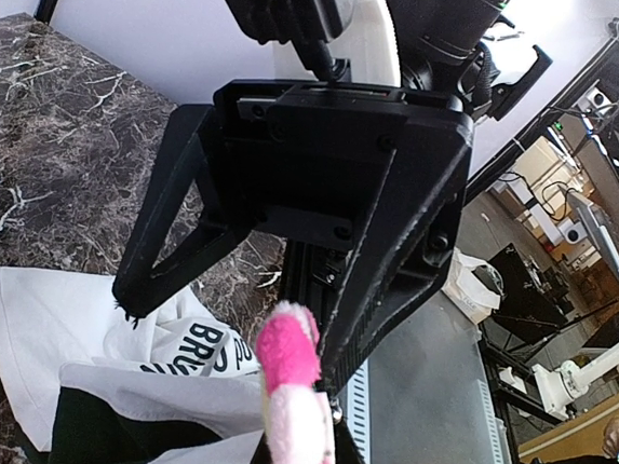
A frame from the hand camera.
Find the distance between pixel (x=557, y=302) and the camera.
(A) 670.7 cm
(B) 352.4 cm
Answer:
B
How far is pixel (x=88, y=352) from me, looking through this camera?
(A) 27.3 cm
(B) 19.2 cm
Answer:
A
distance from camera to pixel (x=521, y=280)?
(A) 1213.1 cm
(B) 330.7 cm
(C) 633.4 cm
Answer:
B
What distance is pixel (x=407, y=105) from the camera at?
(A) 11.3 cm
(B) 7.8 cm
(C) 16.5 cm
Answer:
A
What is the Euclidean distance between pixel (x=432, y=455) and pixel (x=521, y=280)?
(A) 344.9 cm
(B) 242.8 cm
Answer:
A
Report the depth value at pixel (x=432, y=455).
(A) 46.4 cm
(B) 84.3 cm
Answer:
A
